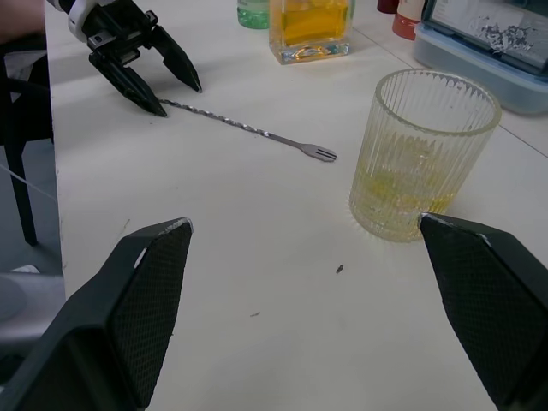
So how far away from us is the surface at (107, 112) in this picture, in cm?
From the viewpoint of this photo, the surface at (107, 112) is 32.1cm away.
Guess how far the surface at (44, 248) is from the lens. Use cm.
Looking through the camera, the surface at (44, 248) is about 115.3cm away.
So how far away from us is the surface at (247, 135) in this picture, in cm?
The surface at (247, 135) appears at a camera distance of 30.4cm.
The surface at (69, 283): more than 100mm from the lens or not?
yes
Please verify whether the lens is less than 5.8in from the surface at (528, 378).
yes
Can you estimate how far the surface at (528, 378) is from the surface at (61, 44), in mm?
The surface at (61, 44) and the surface at (528, 378) sit about 523mm from each other.
